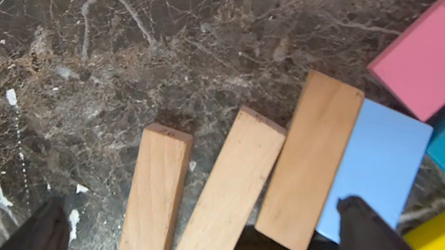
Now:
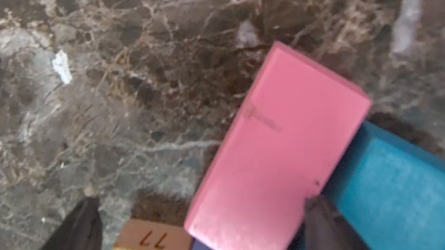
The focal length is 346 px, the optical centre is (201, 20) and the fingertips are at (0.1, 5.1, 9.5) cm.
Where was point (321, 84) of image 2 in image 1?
out of view
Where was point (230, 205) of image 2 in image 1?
[411, 60]
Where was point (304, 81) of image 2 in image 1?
out of view
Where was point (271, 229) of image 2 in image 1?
[439, 85]
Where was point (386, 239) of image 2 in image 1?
out of view
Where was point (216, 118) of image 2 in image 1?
[402, 16]
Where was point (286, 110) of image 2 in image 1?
out of view
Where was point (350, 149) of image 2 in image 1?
out of view
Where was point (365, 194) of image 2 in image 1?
out of view
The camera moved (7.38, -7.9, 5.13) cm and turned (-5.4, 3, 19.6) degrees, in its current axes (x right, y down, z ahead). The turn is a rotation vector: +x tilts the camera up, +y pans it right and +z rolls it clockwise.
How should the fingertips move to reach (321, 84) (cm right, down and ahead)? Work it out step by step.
In image 1: out of view, so can't triangulate
Depth by eye ≈ 9.5 cm
Right of the camera ≈ 3.3 cm
Down from the camera ≈ 1.6 cm
From the fingertips = (right, down, depth) - fingertips = (3.3, 1.6, 9.5) - (0.1, 5.1, 9.5) = (3.2, -3.5, 0.0) cm
Between the fingers? no
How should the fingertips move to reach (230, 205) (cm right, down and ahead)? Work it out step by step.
In image 1: (411, 60)
Lens distortion: small
Without the rotation = (411, 60) rotated by (5.4, -3, -19.6) degrees = (384, -41)
Parallax in y = -41 - 205 = -246 px
Pixels from centre = -41 - 20 = -61 px
Depth = (focal length × move down - pixels from centre × move ahead) / parallax = (346 × (-7.9) - (-61) × 5.13) / (-246) = (-2733.4 - (-312.93)) / (-246) = -2420.47 / (-246) = 9.8 cm
Right of the camera ≈ 0.8 cm
Down from the camera ≈ 4.9 cm
From the fingertips = (right, down, depth) - fingertips = (0.8, 4.9, 9.8) - (0.1, 5.1, 9.5) = (0.7, -0.2, 0.3) cm
Between the fingers? yes
